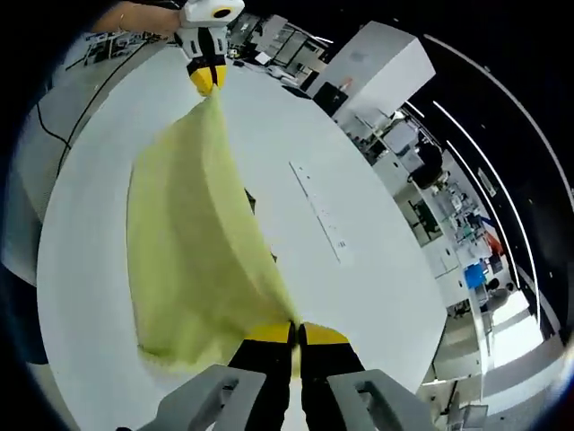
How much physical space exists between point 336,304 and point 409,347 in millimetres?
297

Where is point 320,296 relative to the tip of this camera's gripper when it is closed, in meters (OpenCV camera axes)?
(0.034, 0.055, 0.187)

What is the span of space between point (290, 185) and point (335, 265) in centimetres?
20.6

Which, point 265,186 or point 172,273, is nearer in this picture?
point 172,273

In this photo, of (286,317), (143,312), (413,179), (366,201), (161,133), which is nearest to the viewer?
(286,317)

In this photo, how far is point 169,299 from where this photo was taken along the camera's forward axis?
6.46 inches

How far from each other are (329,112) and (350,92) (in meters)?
0.455

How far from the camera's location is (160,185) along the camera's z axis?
21.7 centimetres

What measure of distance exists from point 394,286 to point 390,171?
1928 millimetres

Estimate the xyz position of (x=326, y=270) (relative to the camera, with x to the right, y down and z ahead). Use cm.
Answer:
(6.2, 7.2, 35.4)

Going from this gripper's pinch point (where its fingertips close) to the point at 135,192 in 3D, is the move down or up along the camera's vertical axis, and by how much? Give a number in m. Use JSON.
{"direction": "up", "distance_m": 0.115}

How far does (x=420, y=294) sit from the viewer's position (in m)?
0.533

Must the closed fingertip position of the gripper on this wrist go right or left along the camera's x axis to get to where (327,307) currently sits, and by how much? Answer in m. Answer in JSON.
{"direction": "right", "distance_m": 0.047}

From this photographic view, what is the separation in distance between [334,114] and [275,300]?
110.73 inches

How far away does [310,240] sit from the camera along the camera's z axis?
0.373 metres

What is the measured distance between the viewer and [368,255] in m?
0.458

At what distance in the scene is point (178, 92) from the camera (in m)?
0.399

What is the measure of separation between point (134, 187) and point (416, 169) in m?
2.394

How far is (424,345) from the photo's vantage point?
0.418 meters

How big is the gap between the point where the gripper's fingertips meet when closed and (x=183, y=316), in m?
0.138

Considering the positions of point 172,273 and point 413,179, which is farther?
point 413,179

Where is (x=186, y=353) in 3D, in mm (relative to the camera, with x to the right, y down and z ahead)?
(-117, 130, 150)

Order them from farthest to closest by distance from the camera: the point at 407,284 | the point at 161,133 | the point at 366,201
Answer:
the point at 366,201 → the point at 407,284 → the point at 161,133

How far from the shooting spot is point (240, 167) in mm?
372

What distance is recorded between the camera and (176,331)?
0.505ft

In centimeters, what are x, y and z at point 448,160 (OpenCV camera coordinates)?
(505.3, -238.4, 433.1)
